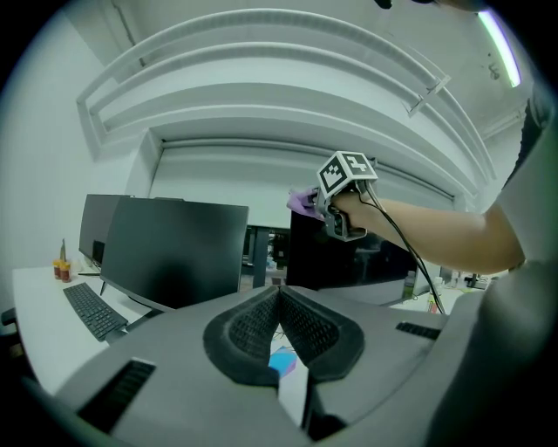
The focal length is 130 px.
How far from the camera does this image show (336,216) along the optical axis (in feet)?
0.882

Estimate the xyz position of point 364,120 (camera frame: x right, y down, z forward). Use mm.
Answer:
(662, -777, 763)

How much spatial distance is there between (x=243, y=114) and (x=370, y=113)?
905 millimetres

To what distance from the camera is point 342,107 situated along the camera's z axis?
0.716 m

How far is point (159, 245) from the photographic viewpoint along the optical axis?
322 millimetres

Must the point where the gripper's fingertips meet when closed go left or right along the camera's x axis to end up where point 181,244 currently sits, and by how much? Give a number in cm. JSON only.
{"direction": "left", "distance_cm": 28.8}

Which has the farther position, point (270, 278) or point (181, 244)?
point (270, 278)

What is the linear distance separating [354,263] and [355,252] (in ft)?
0.122

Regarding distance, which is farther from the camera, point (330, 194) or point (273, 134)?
point (273, 134)

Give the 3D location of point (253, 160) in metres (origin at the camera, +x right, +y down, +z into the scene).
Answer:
(-0.177, -0.432, 0.886)

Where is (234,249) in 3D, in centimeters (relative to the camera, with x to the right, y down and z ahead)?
(-11.9, 7.8, 34.3)

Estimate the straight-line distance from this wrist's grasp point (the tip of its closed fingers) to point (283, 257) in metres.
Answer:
0.776

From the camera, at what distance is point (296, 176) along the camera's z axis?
891 mm

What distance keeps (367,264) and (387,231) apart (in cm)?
28.9

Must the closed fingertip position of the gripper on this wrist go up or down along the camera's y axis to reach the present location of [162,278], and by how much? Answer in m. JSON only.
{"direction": "down", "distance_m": 0.119}

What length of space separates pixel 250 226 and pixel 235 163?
46.2cm

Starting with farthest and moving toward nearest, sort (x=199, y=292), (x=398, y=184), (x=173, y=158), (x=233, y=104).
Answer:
(x=398, y=184) > (x=173, y=158) > (x=233, y=104) > (x=199, y=292)

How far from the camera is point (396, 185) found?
955mm

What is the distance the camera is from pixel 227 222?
364 mm

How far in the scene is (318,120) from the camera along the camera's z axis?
71.8 cm

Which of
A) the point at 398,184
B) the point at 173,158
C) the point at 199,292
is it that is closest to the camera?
the point at 199,292

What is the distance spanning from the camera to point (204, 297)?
29.5 cm

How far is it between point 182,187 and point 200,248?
75.3 cm

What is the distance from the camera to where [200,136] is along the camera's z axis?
2.738ft

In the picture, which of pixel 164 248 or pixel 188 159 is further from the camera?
pixel 188 159

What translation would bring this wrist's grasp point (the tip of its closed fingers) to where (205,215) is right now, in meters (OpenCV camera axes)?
(-0.224, -0.070, 0.253)

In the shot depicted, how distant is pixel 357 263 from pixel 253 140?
971 mm
